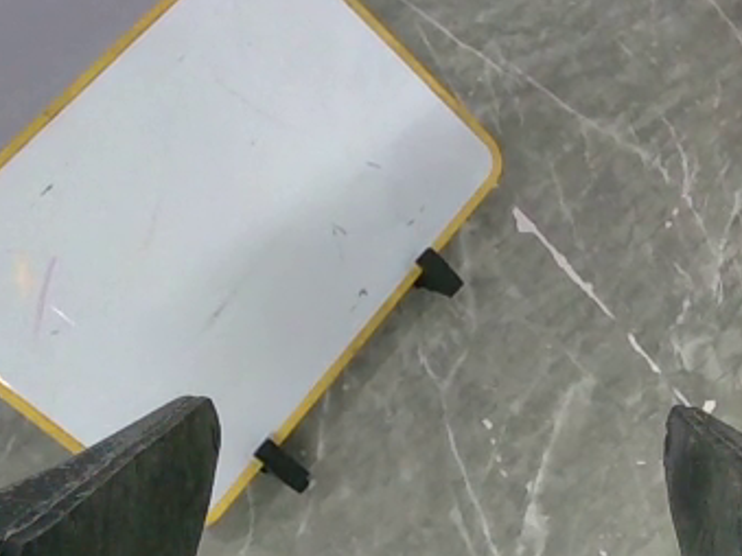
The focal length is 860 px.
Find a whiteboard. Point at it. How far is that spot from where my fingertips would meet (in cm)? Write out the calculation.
Where the fingertips would meet: pixel (453, 424), depth ≈ 14.9 cm
Whiteboard: pixel (202, 228), depth ≈ 47.4 cm
Ahead = object depth - fingertip depth = 47.4 - 14.9 = 32.5 cm
Right of the fingertips ≈ -13.6 cm
Down from the fingertips ≈ -6.7 cm
Straight-line distance = sqrt(ahead^2 + right^2 + down^2) = sqrt(32.5^2 + (-13.6)^2 + (-6.7)^2) = 35.9 cm
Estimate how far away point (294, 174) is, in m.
0.50
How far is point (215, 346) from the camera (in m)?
0.47
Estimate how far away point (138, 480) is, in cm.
11.6
